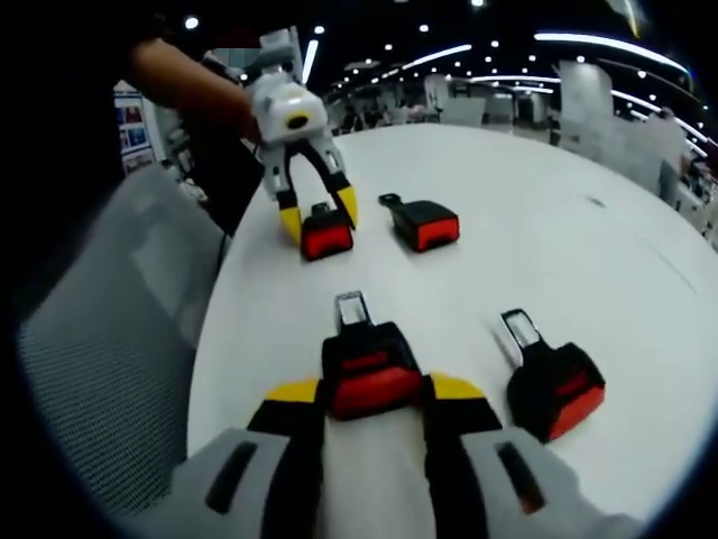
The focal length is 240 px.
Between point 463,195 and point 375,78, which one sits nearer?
point 463,195

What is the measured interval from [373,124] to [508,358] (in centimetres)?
529.8

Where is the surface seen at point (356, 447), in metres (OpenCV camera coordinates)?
(-0.005, 0.089, 0.099)

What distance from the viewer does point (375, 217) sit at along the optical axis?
0.954 ft

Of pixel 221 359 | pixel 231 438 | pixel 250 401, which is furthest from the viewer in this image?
pixel 221 359

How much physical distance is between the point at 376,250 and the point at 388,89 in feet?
19.93

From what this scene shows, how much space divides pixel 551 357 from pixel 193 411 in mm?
231

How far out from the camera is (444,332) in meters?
0.15

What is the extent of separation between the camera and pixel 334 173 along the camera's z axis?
0.26m

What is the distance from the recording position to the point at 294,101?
181 millimetres

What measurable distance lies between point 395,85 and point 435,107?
1188 mm

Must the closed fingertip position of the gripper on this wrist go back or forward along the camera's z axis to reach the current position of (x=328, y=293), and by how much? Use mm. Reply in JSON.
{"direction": "forward", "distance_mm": 70}

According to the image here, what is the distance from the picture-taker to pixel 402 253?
0.732ft

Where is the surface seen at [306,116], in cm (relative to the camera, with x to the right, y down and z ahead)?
(-6.2, -16.4, 19.9)

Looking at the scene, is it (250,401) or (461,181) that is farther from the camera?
(461,181)

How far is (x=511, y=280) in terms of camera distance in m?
0.17

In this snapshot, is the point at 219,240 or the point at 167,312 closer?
the point at 167,312

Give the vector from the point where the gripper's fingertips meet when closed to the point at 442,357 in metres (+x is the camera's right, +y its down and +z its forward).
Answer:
(0.042, -0.012, 0.008)

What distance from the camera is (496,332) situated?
5.41 inches

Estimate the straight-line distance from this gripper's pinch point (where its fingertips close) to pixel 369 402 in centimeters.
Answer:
2.3

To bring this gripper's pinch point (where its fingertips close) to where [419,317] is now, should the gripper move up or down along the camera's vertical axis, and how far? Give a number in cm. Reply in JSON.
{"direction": "up", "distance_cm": 3.3}

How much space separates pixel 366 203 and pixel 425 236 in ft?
0.50

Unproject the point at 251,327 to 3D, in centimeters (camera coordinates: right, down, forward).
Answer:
(-9.5, 4.3, 17.7)

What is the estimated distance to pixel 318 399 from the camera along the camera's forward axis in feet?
0.29

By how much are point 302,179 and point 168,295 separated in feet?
1.44

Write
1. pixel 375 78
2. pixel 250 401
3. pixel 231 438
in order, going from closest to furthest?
1. pixel 231 438
2. pixel 250 401
3. pixel 375 78

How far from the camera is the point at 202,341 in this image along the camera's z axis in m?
0.17
